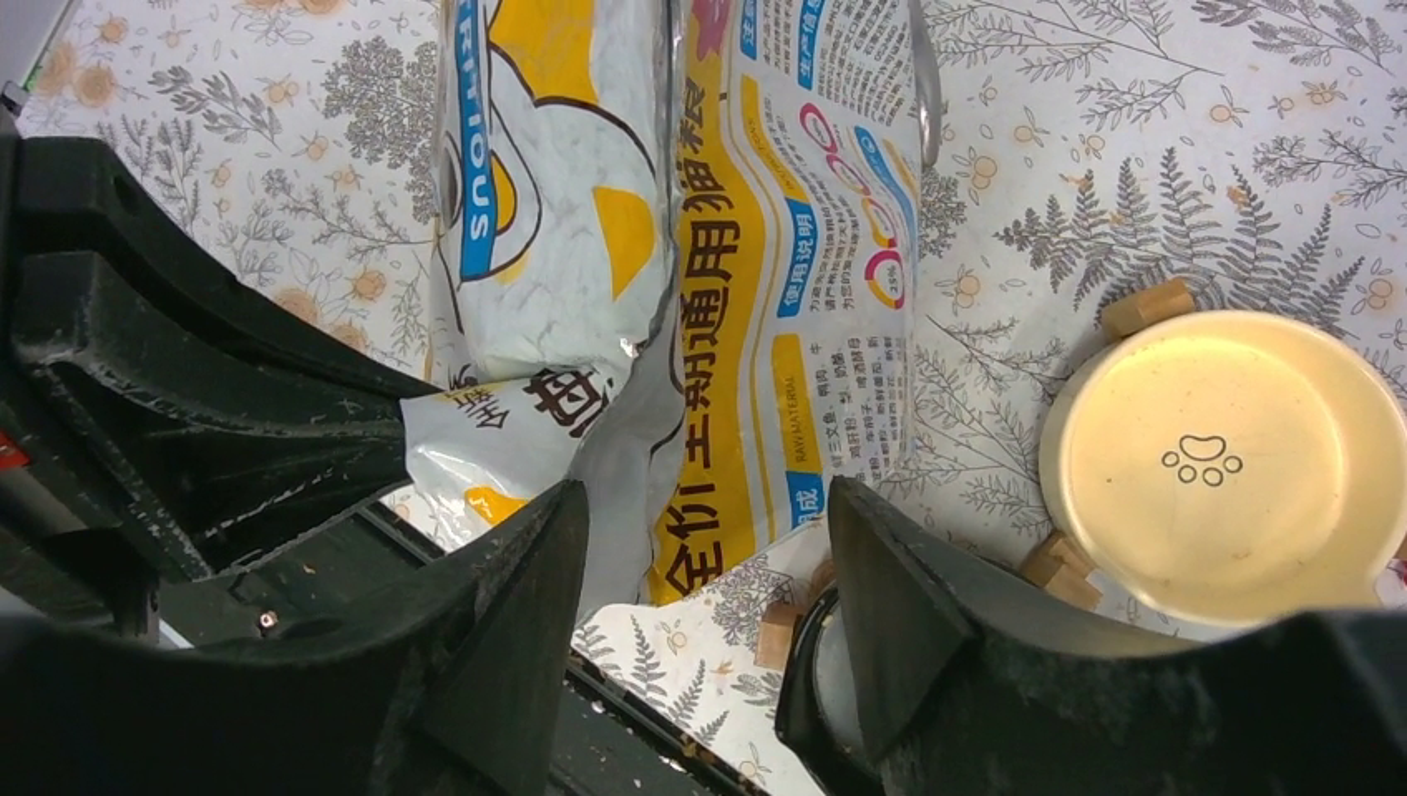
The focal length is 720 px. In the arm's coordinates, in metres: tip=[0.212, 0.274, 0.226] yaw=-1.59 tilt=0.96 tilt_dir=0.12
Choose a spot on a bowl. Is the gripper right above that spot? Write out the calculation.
Bowl: pixel (1223, 435)
Going straight down, the gripper lands at: (734, 487)
Error right in the picture ≈ 0.185 m
Error up in the picture ≈ 0.016 m
Picture right, in the arm's axes = (cos(yaw), sin(yaw)) = (cos(-1.59), sin(-1.59)) = (-0.019, -1.000)
Picture up, in the arm's axes = (-sin(yaw), cos(yaw)) = (1.000, -0.019)
Move = error right × picture right + error up × picture up = 0.185 × (-0.019, -1.000) + 0.016 × (1.000, -0.019) = (0.012, -0.185) m
New position = tip + move = (0.212, 0.274) + (0.012, -0.185) = (0.224, 0.089) m
Length of the move = √(0.012² + (-0.185)²) = 0.185 m
Lined up (within 0.02 m)? 0.185 ≥ 0.02, so no
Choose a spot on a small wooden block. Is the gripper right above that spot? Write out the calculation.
Small wooden block: pixel (1160, 302)
Going straight down, the gripper lands at: (734, 487)
Error right in the picture ≈ 0.155 m
Error up in the picture ≈ 0.071 m
Picture right, in the arm's axes = (cos(yaw), sin(yaw)) = (cos(-1.59), sin(-1.59)) = (-0.019, -1.000)
Picture up, in the arm's axes = (-sin(yaw), cos(yaw)) = (1.000, -0.019)
Move = error right × picture right + error up × picture up = 0.155 × (-0.019, -1.000) + 0.071 × (1.000, -0.019) = (0.068, -0.156) m
New position = tip + move = (0.212, 0.274) + (0.068, -0.156) = (0.280, 0.118) m
Length of the move = √(0.068² + (-0.156)²) = 0.170 m
Lined up (within 0.02 m)? 0.170 ≥ 0.02, so no
